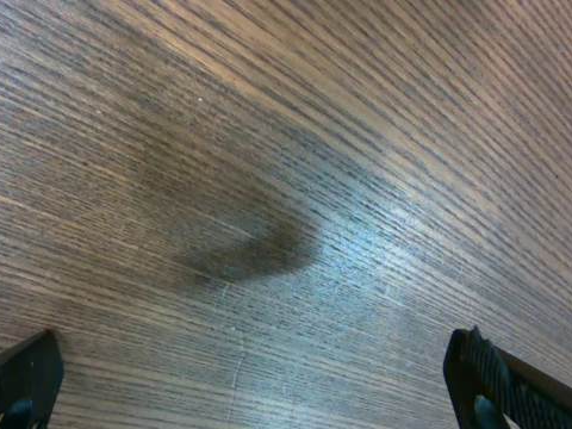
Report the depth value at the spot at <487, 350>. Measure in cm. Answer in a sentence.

In this image, the depth of the spot at <487, 350> is roughly 8.3 cm.

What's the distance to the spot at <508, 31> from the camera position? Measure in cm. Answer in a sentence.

The depth of the spot at <508, 31> is 12.1 cm.

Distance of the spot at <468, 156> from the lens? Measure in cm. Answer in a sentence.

The z-distance from the camera to the spot at <468, 156> is 13.0 cm.

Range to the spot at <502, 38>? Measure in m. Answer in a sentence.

Relative to the camera, the spot at <502, 38> sits at a depth of 0.120 m.

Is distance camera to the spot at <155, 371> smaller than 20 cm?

yes

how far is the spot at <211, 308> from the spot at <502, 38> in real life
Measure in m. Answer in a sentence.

The spot at <211, 308> lies at a distance from the spot at <502, 38> of about 0.117 m.

